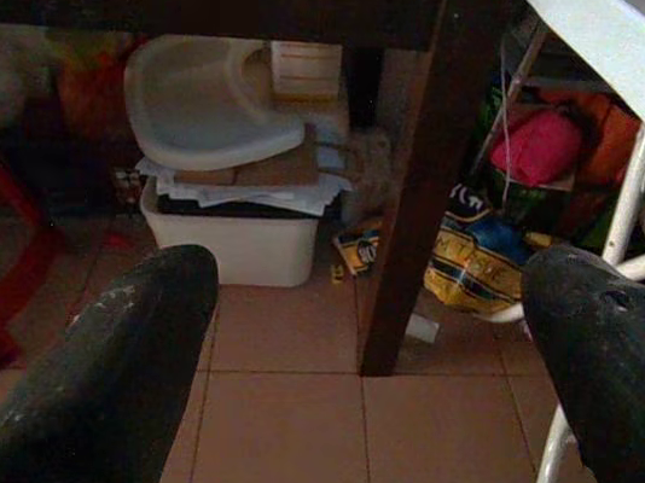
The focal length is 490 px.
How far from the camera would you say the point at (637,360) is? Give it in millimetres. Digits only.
62
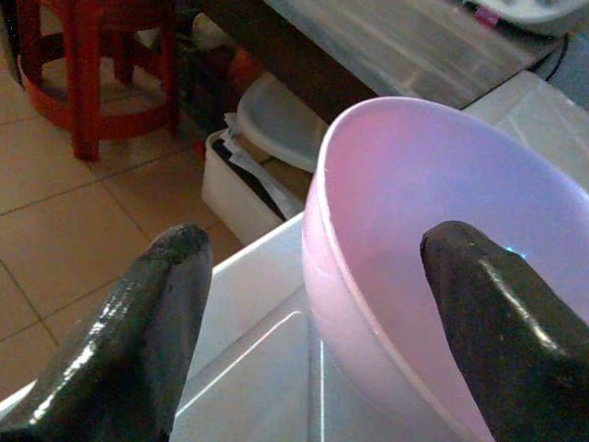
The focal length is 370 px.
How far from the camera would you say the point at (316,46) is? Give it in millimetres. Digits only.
354
